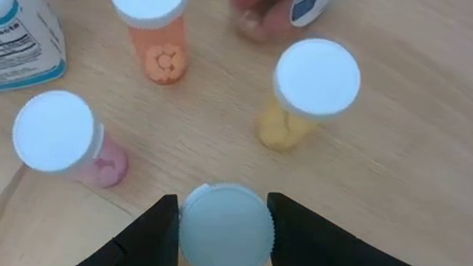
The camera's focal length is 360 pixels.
The separation between the fingertips and the pink vial at (65,142) measures 0.052 metres.
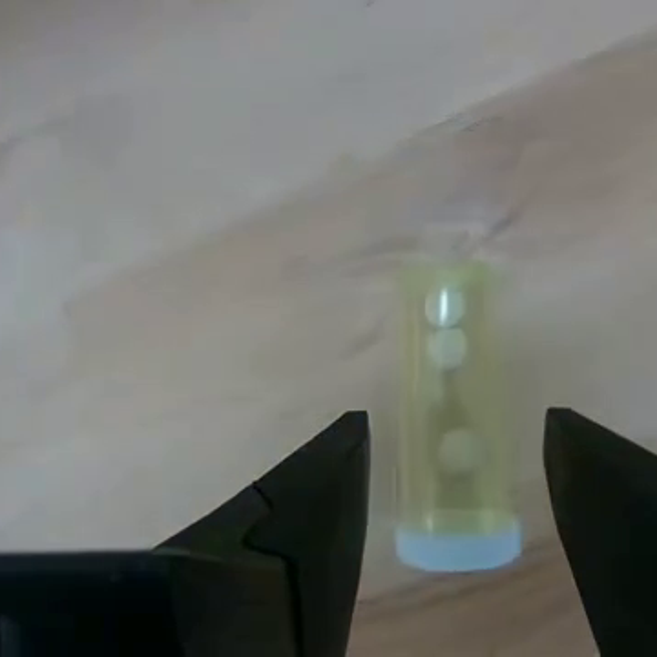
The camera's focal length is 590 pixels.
The separation between the fingertips and the yellowish vial at (449,418) measures 0.029 metres.
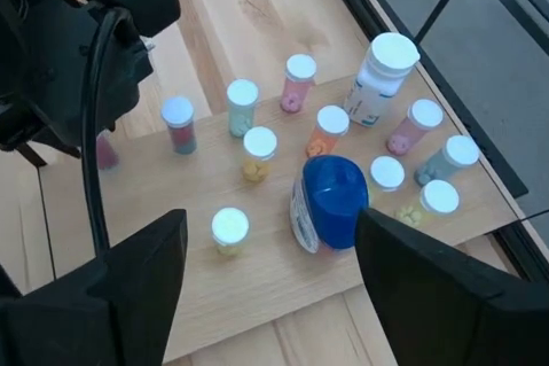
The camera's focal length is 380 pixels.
The separation between the fingertips and the wider blue bottle at (329,200) measures 0.147 metres.
